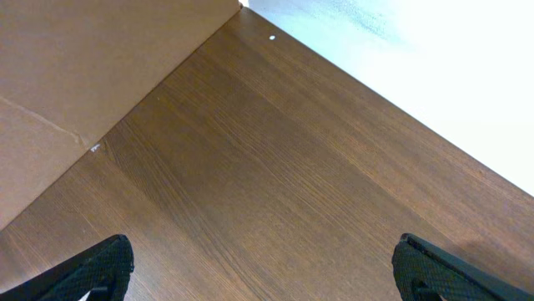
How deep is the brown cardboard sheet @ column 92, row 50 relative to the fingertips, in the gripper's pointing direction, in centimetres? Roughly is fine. 35
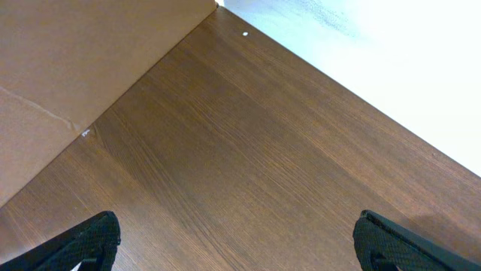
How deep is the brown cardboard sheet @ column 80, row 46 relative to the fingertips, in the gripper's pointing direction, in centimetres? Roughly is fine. 34
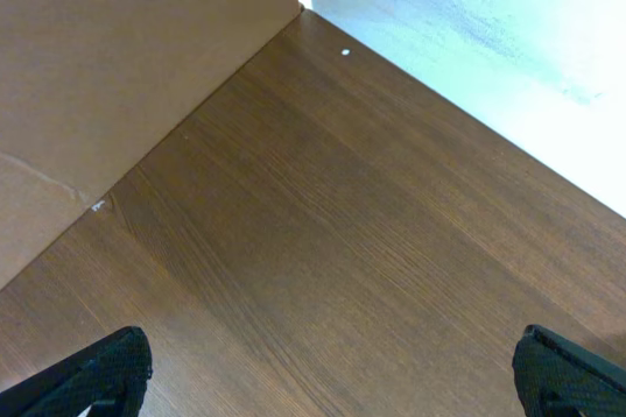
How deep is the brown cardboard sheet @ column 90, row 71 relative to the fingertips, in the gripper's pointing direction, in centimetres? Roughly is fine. 34
